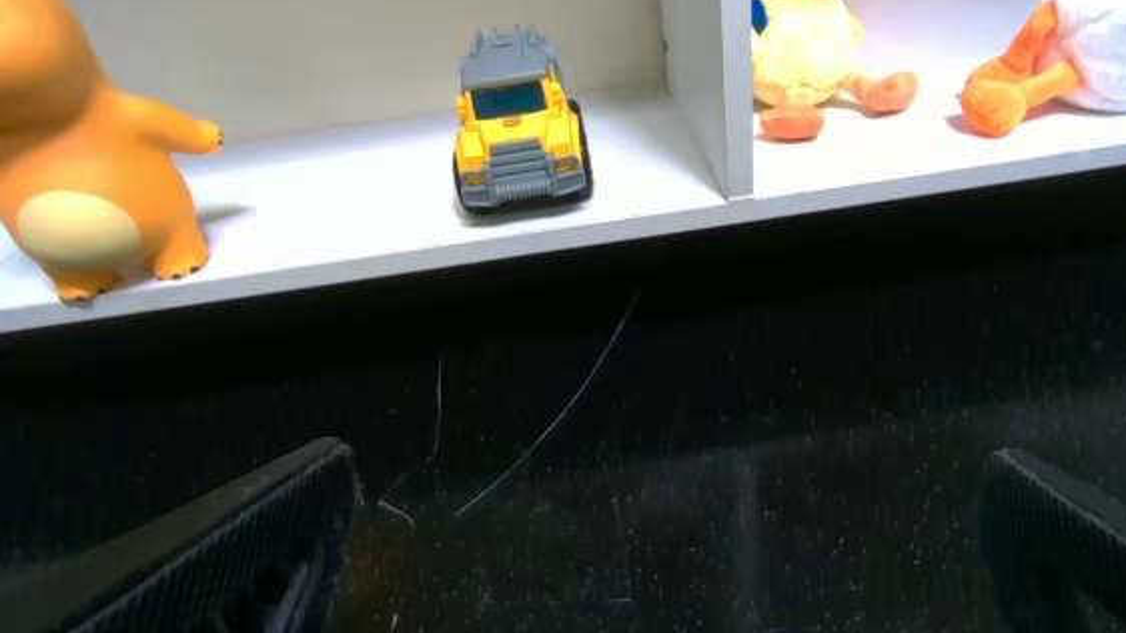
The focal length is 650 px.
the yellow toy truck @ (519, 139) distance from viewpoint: 0.287 meters.
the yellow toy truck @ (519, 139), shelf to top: 0.071 meters.
